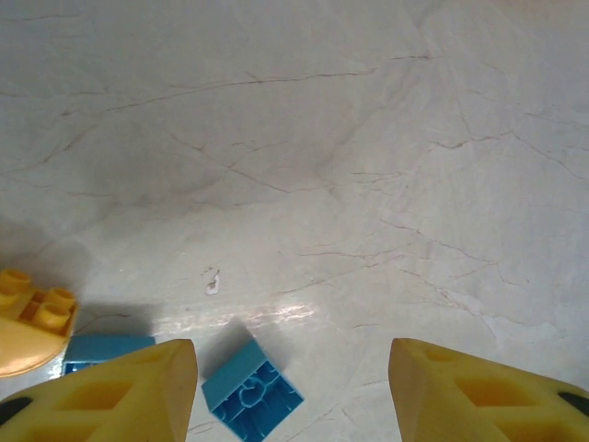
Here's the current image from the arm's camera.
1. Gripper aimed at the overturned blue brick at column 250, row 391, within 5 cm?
No.
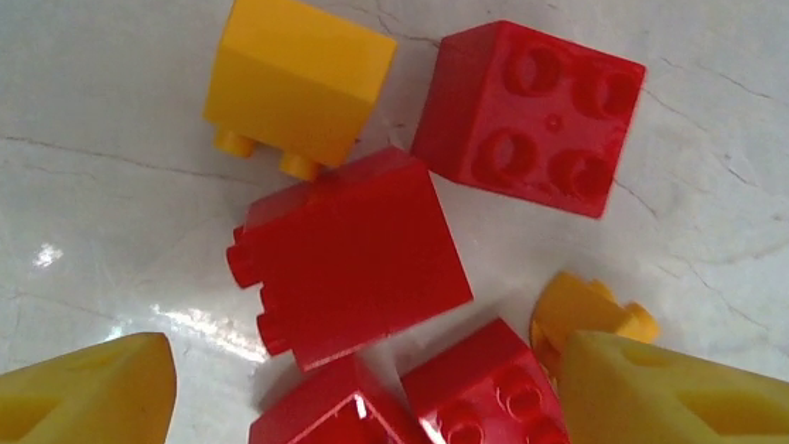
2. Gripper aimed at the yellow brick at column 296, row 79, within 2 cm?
No.
